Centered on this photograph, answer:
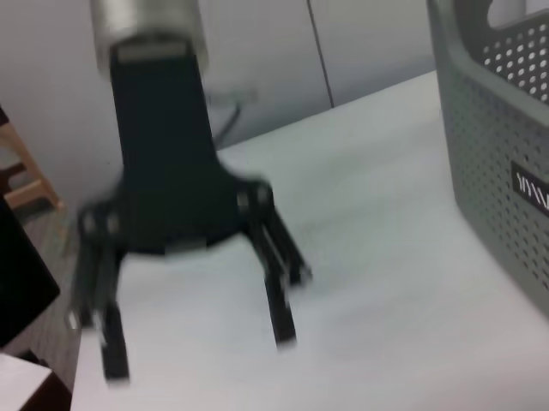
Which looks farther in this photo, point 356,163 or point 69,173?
point 69,173

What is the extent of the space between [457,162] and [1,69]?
0.514 meters

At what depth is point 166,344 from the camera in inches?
16.43

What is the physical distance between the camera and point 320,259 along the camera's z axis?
444 mm

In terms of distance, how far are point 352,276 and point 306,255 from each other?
5.3 cm

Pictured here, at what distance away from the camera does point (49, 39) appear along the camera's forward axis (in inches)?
23.27

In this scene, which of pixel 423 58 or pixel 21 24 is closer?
pixel 21 24

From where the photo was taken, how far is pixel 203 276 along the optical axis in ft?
1.546

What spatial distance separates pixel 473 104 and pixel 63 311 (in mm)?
1657

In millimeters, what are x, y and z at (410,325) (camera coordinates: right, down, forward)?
(91, 82, 362)

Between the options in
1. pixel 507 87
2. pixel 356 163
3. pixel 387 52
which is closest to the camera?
pixel 507 87

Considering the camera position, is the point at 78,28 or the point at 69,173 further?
the point at 69,173

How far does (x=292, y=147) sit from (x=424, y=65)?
22.5 centimetres

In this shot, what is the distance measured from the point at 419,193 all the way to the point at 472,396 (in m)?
0.208

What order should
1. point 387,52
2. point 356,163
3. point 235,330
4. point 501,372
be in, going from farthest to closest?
1. point 387,52
2. point 356,163
3. point 235,330
4. point 501,372

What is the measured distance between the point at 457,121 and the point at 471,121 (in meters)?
0.026

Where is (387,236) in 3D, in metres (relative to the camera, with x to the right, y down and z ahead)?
(0.091, 0.024, 0.442)

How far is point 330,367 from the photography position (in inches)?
13.95

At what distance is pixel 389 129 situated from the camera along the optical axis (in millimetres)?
582

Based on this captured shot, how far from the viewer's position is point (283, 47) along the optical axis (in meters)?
0.643

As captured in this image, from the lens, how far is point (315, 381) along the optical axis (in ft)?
1.146

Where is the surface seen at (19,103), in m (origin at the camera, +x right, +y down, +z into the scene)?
(-0.310, -0.126, 0.624)

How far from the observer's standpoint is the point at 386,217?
46.3 cm
